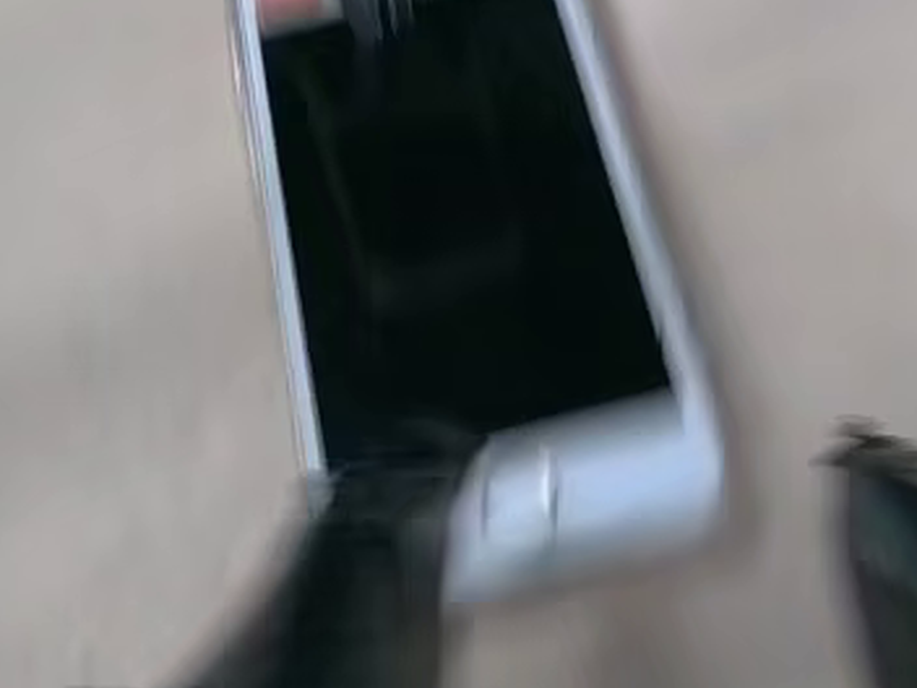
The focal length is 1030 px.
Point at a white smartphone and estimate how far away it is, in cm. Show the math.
Position in the image: (496, 95)
Opposite edges: (277, 285), (653, 215)
Span in the image = sqrt((653 - 277)**2 + (285 - 215)**2) = 382 px
True span ~ 6.0 cm
Depth = focal length * true span / span in the image = 1030 * 6.0 / 382 = 16.2 cm
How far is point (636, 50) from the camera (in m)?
0.177
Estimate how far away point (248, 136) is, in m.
0.173
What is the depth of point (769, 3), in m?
0.179
